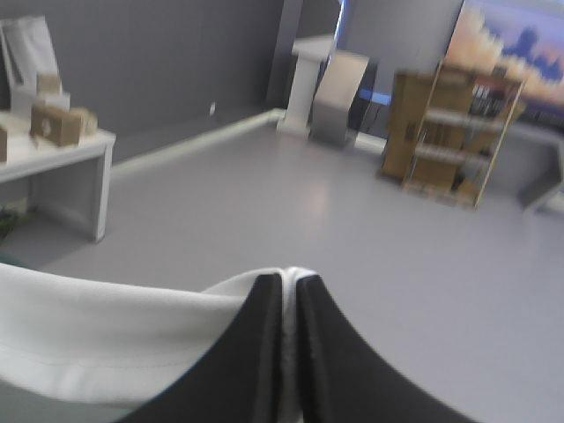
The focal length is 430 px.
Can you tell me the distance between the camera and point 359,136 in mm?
5668

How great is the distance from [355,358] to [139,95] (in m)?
3.93

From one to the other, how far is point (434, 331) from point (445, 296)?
40.8 cm

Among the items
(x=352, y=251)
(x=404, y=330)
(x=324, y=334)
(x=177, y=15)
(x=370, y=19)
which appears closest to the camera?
(x=324, y=334)

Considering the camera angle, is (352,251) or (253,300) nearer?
(253,300)

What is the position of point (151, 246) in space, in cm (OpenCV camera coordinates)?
(-74.0, 31.5, 248.8)

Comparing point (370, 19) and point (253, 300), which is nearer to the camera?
point (253, 300)

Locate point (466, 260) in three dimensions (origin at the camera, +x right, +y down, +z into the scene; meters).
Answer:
(1.296, 0.485, 3.060)

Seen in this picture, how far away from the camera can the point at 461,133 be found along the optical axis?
4102 millimetres

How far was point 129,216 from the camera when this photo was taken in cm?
277.1

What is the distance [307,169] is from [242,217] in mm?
1417

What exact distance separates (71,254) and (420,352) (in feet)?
5.92

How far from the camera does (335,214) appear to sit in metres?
3.38

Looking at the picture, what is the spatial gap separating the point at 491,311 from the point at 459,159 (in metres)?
1.99

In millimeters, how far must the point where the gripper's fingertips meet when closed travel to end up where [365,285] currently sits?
2462

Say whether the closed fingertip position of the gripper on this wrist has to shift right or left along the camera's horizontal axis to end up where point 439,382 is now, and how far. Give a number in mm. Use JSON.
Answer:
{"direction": "right", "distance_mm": 675}

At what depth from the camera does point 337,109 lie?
4999mm

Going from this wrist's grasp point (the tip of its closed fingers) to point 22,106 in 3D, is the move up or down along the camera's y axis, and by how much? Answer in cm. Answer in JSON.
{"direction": "up", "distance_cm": 48.6}

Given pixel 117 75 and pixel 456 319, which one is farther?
pixel 117 75

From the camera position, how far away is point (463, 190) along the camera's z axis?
4.25 m

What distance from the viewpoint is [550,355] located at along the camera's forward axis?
222.8 centimetres

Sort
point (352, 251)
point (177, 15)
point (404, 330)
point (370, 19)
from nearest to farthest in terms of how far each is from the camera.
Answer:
1. point (404, 330)
2. point (352, 251)
3. point (177, 15)
4. point (370, 19)

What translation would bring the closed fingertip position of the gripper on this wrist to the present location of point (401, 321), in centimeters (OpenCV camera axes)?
(61.2, 63.2, 210.9)

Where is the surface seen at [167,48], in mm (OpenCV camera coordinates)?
(-991, -1255, 3840)

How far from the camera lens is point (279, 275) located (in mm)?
117

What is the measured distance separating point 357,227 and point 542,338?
131.4 cm

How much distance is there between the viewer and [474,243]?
3372 mm
